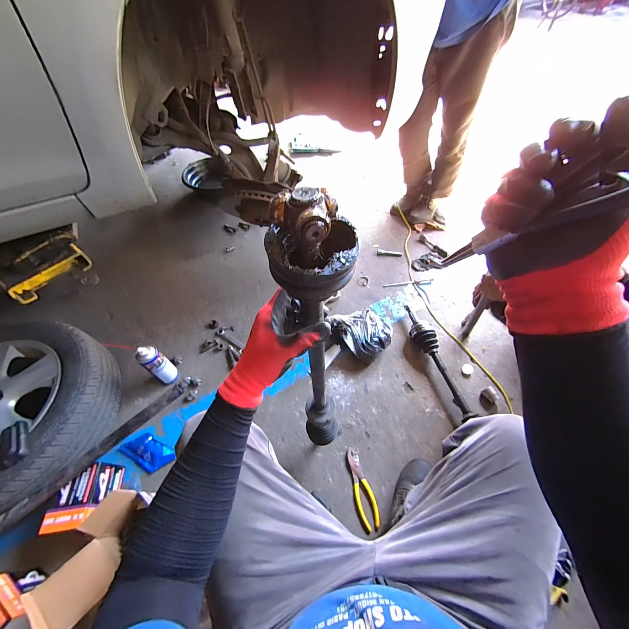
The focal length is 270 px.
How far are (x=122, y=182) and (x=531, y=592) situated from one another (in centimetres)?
100.3

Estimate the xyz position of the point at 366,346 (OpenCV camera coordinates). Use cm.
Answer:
(18.5, 11.5, 95.9)

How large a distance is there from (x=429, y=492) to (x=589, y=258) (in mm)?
468

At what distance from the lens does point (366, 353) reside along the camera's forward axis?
0.96m

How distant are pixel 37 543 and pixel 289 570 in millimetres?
833

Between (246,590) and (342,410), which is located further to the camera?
(342,410)

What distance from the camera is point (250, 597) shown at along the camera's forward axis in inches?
14.27

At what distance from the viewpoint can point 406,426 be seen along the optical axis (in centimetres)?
86.5

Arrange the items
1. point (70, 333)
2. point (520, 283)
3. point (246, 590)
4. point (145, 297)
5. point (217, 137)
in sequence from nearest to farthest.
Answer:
1. point (520, 283)
2. point (246, 590)
3. point (70, 333)
4. point (217, 137)
5. point (145, 297)

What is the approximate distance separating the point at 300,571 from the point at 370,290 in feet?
3.25

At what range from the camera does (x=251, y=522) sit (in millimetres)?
401

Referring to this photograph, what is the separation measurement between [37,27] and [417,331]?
3.660 feet

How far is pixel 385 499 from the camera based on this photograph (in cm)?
74.9

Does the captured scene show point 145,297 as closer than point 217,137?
No

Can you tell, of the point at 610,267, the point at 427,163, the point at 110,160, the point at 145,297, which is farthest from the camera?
the point at 427,163

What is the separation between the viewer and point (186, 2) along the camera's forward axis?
636mm

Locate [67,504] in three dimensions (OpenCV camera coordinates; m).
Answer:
(-0.622, 0.478, 0.676)

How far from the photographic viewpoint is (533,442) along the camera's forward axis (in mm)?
259

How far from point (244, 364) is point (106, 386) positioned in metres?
0.80

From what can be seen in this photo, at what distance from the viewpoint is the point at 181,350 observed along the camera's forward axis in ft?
3.45

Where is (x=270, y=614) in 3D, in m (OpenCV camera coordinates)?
(-0.059, 0.404, 0.361)

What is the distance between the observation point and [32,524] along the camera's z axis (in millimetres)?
719
